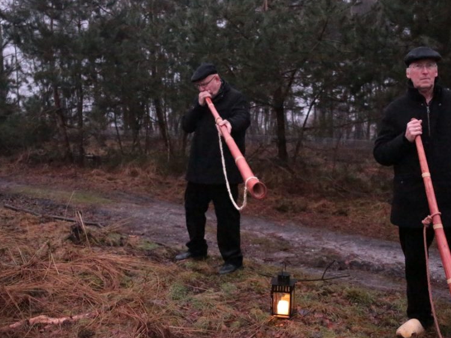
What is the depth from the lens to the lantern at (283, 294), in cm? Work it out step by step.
Edges: (283, 270), (281, 318)
Actual size parallel to the image plane ~ 33.3 cm
Size in the image = sqrt((283 - 281)**2 + (318 - 270)**2) = 48 px
Focal length ~ 530 px
Distance = focal length * actual size / size in the image = 530 * 33.3 / 48 = 367.7 cm
